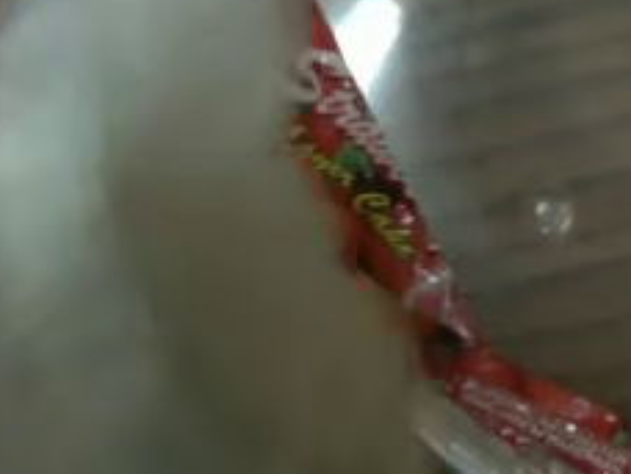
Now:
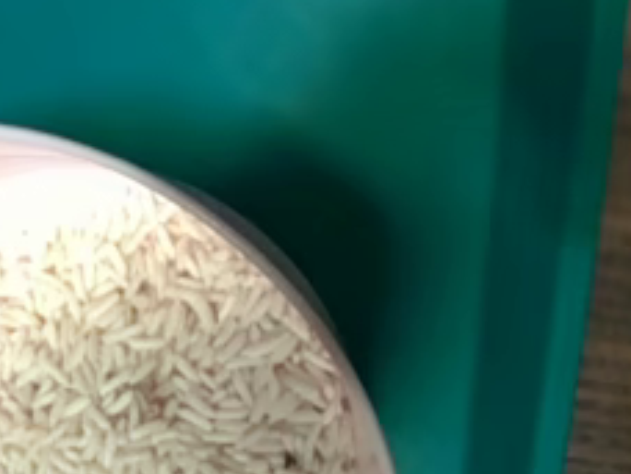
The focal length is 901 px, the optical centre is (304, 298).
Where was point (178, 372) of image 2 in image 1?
out of view
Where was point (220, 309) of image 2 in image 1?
out of view
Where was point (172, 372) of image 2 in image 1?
out of view
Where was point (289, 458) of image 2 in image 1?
out of view
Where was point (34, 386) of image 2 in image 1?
out of view
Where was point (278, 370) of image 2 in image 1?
out of view
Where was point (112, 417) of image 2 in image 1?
out of view
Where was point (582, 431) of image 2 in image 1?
out of view
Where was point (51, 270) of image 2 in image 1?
out of view
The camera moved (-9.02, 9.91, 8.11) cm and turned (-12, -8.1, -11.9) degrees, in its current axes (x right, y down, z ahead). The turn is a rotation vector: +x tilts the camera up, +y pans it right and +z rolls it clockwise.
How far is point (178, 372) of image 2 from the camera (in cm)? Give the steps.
Match in image 1: out of view, so can't triangulate
Depth: about 15.5 cm
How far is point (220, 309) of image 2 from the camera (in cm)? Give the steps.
Match in image 1: out of view, so can't triangulate
Depth: about 14.9 cm
